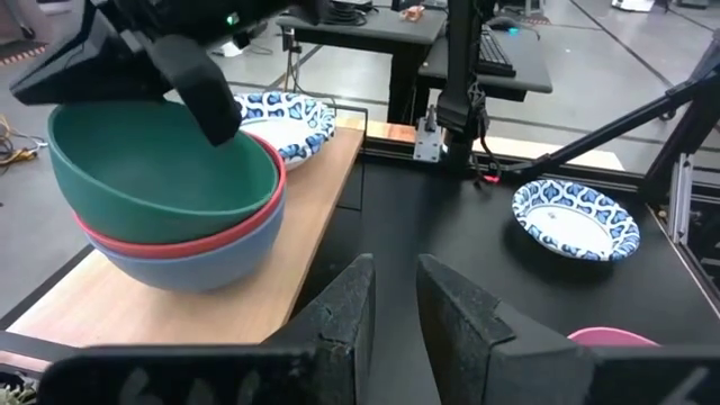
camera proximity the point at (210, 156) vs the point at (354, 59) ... the point at (210, 156)
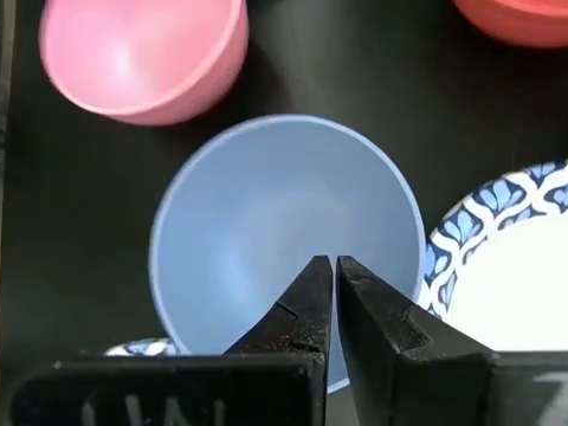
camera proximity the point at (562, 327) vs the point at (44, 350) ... the point at (562, 327)
